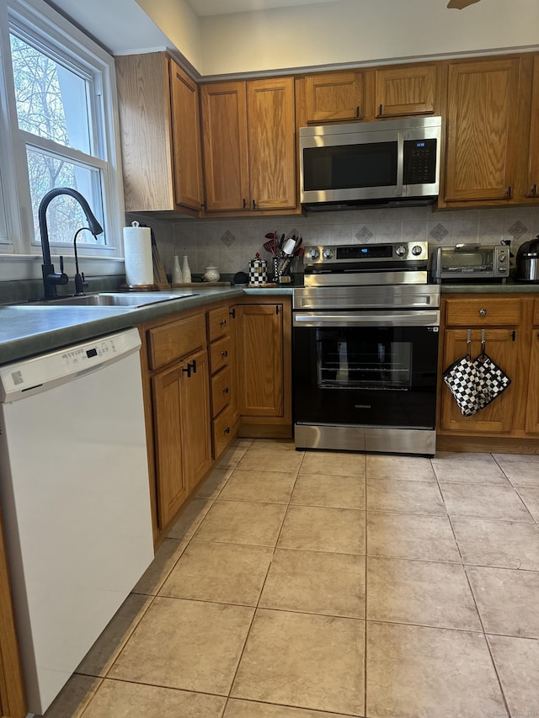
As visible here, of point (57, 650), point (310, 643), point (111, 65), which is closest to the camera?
point (57, 650)

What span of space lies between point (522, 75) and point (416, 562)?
2.66 metres

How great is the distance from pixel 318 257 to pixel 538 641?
2.23m

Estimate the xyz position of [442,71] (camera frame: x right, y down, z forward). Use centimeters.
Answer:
(98, -163, 287)

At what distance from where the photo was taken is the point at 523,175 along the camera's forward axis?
2.87 metres

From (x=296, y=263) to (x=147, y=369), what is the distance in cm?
195

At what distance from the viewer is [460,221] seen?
10.6ft

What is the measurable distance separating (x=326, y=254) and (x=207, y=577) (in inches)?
79.0

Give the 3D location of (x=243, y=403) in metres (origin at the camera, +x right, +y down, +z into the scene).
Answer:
(-0.15, 0.27, 3.04)

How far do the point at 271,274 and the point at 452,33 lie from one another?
170cm

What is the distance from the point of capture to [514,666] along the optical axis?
1.33 m

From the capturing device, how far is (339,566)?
1.79 m

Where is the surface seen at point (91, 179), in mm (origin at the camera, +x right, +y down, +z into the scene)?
(-943, -949, 2674)

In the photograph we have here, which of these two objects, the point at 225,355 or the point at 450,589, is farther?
the point at 225,355

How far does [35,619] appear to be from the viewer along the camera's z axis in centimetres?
104

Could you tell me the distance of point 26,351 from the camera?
3.40 ft

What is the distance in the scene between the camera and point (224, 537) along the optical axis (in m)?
1.99

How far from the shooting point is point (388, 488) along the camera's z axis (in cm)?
240

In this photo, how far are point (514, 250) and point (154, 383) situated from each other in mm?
2540

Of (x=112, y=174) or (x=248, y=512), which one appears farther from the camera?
(x=112, y=174)

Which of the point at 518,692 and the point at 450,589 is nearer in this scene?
the point at 518,692

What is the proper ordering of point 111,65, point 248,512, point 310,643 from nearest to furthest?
point 310,643 < point 248,512 < point 111,65

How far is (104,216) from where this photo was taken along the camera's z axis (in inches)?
109
